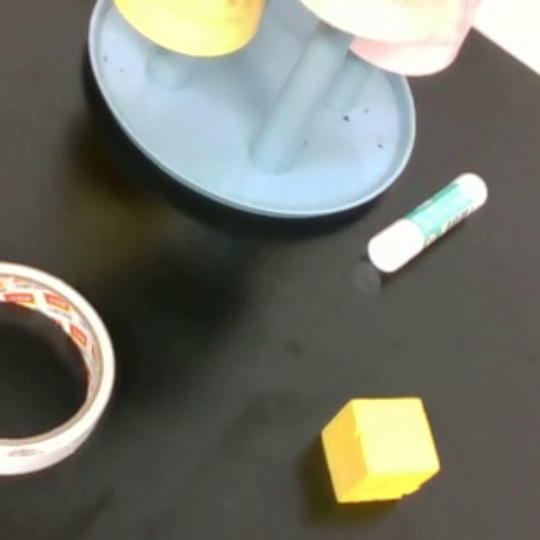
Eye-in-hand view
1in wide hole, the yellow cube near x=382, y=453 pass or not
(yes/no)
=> no
